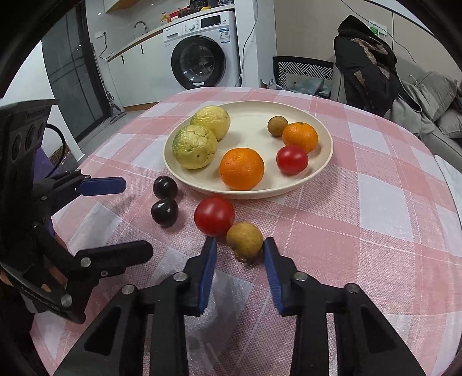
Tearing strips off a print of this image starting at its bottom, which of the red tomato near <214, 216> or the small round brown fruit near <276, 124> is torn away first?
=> the red tomato
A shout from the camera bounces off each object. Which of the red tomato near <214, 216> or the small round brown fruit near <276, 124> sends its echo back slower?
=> the small round brown fruit
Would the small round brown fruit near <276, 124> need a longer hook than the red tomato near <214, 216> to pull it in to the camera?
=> yes
